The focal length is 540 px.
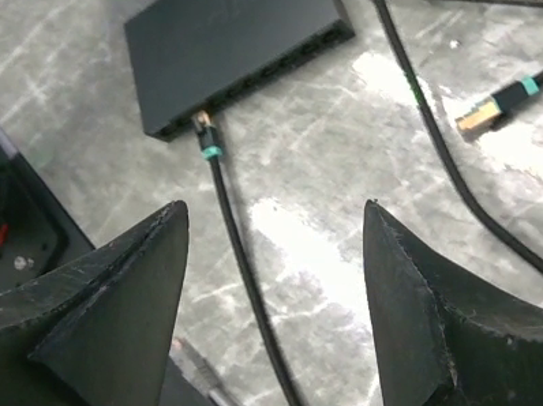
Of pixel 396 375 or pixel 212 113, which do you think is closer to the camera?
pixel 396 375

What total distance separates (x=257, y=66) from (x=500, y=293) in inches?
10.64

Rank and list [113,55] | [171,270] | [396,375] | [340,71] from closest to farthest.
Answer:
[396,375] → [171,270] → [340,71] → [113,55]

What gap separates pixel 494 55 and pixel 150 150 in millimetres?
247

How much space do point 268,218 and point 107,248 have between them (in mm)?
231

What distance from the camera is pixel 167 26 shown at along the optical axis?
1.247ft

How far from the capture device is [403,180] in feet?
0.978

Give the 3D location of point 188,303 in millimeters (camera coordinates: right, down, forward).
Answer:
(-54, 65, 362)

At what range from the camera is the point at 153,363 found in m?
0.119

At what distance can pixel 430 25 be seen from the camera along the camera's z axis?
0.303 metres

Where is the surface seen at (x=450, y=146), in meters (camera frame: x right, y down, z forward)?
(0.098, -0.031, 0.287)

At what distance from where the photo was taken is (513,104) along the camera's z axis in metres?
0.265

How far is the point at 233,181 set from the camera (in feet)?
1.176

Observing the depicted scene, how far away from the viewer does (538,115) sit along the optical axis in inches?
10.47

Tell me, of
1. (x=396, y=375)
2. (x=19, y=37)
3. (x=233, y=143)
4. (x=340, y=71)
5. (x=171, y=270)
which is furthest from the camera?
(x=19, y=37)

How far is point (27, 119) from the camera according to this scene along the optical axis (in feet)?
1.604

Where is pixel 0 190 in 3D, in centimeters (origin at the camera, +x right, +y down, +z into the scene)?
(-22.5, -1.1, 45.3)

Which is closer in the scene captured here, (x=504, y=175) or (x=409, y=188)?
(x=504, y=175)

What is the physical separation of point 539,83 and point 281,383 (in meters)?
0.214

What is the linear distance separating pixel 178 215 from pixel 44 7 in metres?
0.461

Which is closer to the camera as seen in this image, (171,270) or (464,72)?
(171,270)

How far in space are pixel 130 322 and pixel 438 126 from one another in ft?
0.763

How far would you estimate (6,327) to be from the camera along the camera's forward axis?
2.58 inches
